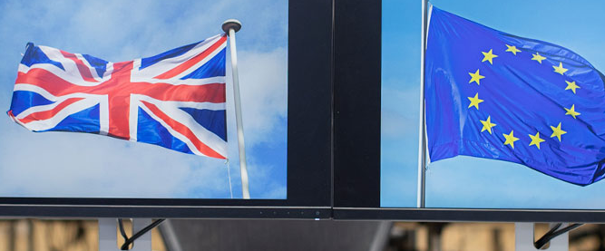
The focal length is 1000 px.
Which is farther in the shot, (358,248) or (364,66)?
(358,248)

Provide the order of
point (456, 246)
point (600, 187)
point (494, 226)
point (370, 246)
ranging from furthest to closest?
1. point (456, 246)
2. point (494, 226)
3. point (370, 246)
4. point (600, 187)

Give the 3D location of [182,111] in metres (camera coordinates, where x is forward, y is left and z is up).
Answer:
(1.30, 0.16, 0.02)

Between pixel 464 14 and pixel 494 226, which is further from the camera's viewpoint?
pixel 494 226

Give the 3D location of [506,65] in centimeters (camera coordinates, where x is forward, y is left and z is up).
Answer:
(128, -26, 8)

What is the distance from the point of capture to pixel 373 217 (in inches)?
50.7

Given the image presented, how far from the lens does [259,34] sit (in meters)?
1.29

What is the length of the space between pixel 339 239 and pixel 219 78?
0.71 meters

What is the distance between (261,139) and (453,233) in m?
4.80

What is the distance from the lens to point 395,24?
1.29 metres

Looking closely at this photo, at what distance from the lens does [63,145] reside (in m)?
1.30

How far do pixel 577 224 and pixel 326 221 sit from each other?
2.30 ft

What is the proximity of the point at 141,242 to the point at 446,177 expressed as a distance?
0.42 m

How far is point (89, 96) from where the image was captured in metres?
1.30

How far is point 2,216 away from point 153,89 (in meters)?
0.26

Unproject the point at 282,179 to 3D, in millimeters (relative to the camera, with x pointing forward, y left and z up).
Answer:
(1289, 26, -70)

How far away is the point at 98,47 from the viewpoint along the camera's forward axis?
1298 millimetres

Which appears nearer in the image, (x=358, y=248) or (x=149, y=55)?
(x=149, y=55)

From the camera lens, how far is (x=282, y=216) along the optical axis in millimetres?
1284

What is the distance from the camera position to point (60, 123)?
1300 mm

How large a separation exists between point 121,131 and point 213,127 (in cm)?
12

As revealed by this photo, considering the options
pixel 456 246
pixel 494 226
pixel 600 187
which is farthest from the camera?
pixel 456 246

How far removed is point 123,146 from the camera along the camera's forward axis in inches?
51.2
